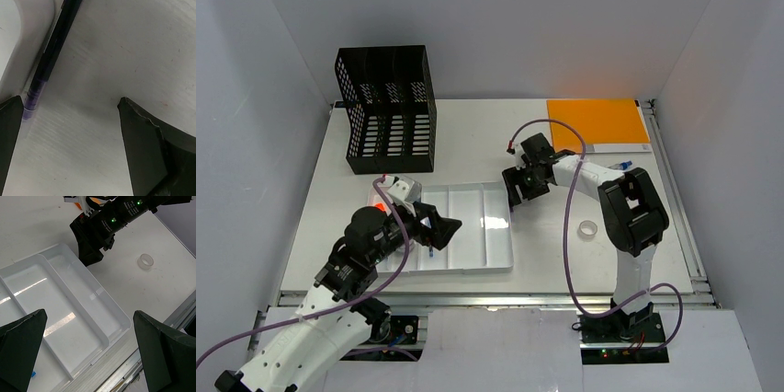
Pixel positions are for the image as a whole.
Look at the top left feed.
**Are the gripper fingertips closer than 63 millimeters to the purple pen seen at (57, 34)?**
Yes

